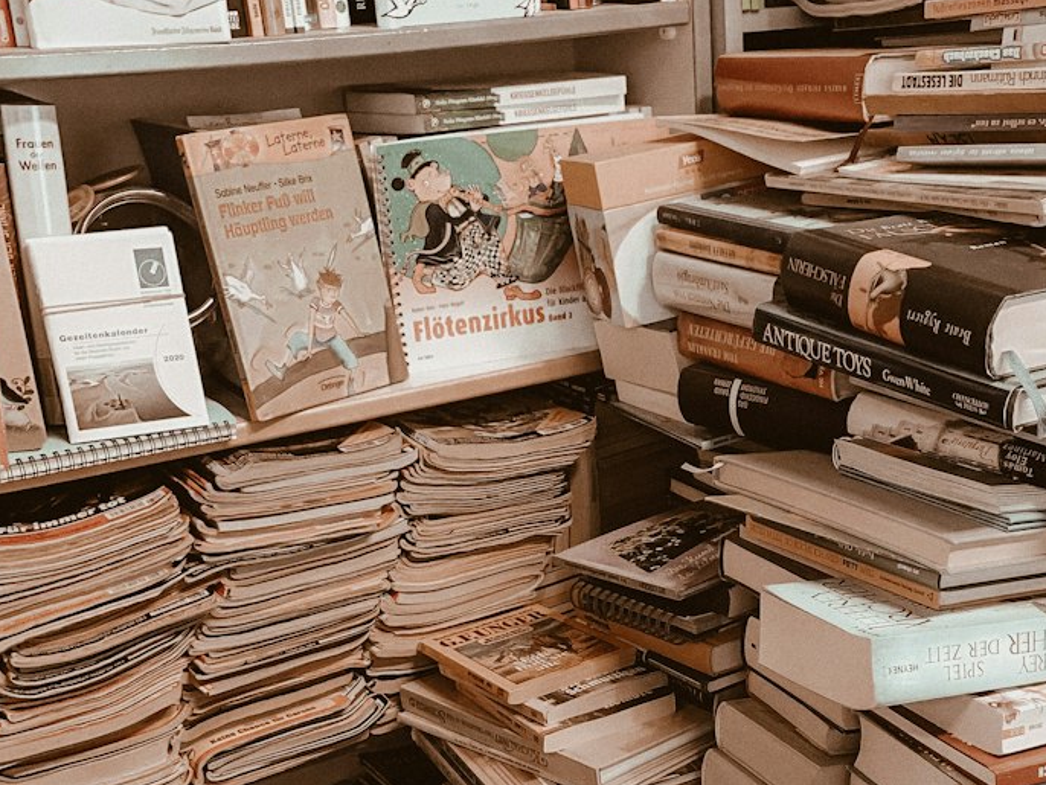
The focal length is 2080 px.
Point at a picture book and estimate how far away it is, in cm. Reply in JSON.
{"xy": [291, 259], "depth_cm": 143.4}
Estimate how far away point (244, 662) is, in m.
1.507
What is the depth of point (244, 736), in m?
1.518
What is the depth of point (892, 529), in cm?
127.5
